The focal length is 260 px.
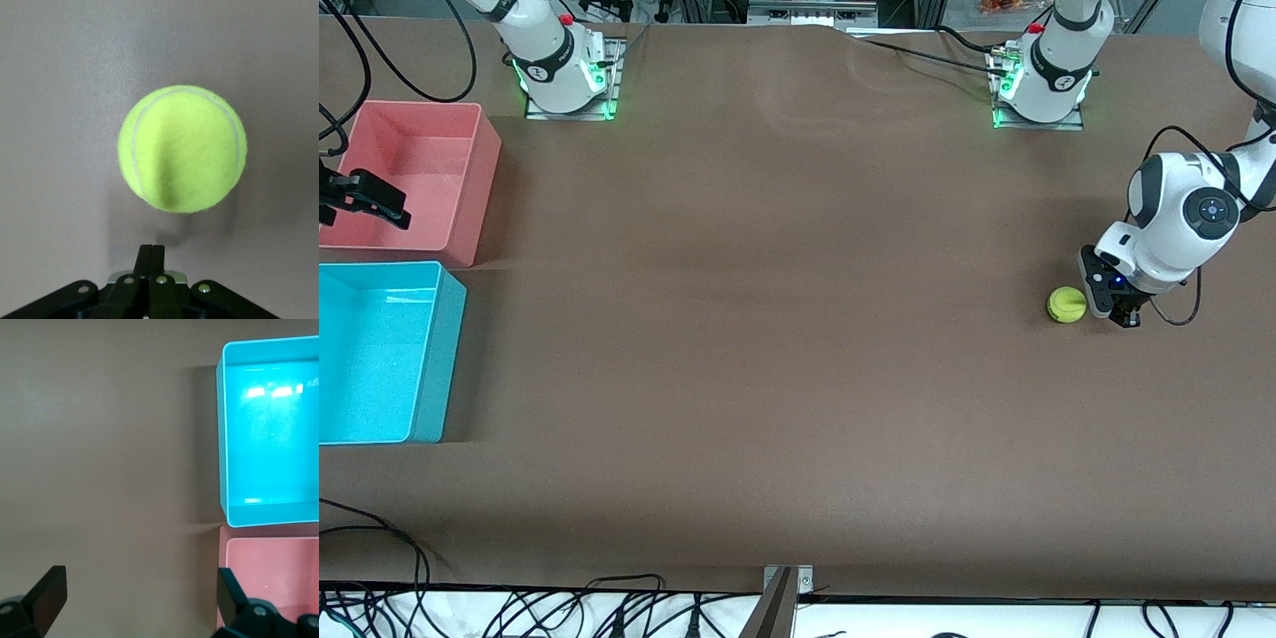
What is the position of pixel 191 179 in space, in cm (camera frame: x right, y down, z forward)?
(1.3, 0.8, 10.9)

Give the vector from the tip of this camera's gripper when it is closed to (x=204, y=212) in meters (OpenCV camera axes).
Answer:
(0.033, -0.031, -0.004)

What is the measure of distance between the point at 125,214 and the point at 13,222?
7.4cm

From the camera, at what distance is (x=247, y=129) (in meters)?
0.157

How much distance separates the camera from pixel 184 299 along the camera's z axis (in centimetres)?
10.9

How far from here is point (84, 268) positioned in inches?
6.68

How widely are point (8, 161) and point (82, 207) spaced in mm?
53

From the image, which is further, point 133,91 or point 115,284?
point 133,91

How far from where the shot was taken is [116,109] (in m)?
0.151

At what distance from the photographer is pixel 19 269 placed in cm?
17.4

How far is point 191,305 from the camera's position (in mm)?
106

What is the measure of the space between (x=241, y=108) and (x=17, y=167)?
0.464 ft

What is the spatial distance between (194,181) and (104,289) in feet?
0.219

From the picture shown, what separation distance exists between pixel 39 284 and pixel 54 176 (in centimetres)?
7.8

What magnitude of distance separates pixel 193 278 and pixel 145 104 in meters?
0.122

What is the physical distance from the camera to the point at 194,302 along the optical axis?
10.5 cm

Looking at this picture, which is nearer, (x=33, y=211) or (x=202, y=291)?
(x=202, y=291)

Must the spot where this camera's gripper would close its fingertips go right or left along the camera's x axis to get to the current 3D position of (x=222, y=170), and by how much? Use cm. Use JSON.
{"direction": "right", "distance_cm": 3.3}

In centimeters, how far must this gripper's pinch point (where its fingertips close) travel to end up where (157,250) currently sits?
1.5

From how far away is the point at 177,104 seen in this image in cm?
10.6

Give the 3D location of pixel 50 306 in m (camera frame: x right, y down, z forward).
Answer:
(-0.042, 0.056, 0.099)

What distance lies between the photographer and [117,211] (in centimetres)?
16.0

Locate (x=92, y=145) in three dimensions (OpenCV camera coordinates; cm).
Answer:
(-3.9, -0.8, 15.4)

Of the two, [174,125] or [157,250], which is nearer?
[174,125]
